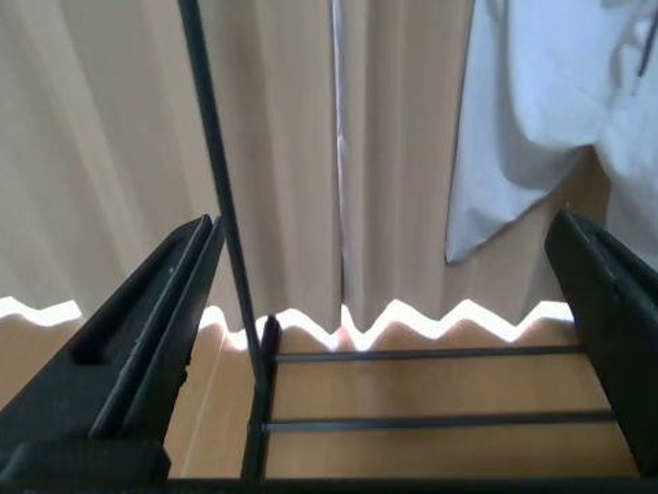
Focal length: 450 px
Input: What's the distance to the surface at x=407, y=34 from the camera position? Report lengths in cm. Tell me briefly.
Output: 70.7 centimetres, roughly.
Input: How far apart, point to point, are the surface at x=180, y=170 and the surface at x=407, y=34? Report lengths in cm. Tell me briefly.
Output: Close to 48.0 centimetres.
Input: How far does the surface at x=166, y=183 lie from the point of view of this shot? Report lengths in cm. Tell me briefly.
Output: The camera is 87.5 centimetres from the surface at x=166, y=183.
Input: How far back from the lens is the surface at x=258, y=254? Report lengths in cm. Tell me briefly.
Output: Looks like 97.5 centimetres.
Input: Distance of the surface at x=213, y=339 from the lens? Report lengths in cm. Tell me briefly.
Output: It's about 106.7 centimetres away.
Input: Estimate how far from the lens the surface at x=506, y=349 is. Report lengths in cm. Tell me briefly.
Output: It's about 98.3 centimetres away.
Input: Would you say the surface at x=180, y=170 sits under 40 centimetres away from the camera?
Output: no
